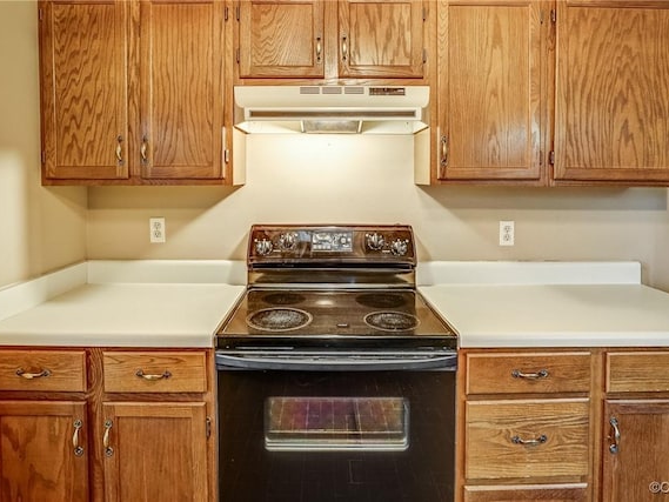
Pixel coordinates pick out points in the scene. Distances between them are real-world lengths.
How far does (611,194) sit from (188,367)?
183 cm

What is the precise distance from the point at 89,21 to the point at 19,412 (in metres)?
1.31

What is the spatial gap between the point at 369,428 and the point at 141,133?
1.28 metres

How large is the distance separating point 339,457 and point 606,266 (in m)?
1.43

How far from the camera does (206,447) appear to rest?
5.72 feet

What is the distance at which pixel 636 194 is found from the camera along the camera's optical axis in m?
2.44

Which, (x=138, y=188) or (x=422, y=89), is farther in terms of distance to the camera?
(x=138, y=188)

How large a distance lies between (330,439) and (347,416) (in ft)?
0.26

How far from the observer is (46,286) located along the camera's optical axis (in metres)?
2.12

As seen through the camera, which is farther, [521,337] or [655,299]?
[655,299]

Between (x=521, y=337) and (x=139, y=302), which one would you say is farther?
(x=139, y=302)

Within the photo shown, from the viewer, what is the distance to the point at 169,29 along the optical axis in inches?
81.9

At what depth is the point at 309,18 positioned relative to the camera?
2069 mm

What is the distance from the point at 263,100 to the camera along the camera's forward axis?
6.53ft

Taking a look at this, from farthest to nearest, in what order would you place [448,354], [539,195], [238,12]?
1. [539,195]
2. [238,12]
3. [448,354]

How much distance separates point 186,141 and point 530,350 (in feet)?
4.43

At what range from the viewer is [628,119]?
2.07 metres

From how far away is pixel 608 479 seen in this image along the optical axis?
1.75m

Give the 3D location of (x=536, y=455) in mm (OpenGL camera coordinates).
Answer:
(598, -605, -1733)

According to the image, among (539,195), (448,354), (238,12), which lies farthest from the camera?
(539,195)

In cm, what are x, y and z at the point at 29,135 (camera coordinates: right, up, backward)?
(-104, 39, -204)

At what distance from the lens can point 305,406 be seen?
1708 mm

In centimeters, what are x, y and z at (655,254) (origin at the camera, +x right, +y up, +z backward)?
(135, -1, -245)
